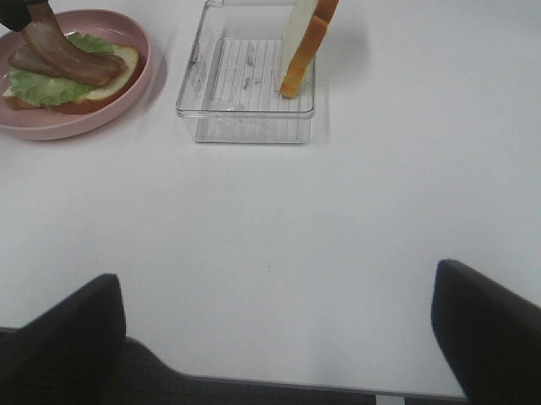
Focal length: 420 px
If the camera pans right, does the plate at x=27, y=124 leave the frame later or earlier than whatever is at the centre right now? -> earlier
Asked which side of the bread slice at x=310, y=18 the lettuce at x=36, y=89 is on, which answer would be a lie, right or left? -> right
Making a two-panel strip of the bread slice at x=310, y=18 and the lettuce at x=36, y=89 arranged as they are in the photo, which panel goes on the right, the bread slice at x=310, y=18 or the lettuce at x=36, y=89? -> the bread slice
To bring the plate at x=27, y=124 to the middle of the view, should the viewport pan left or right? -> left
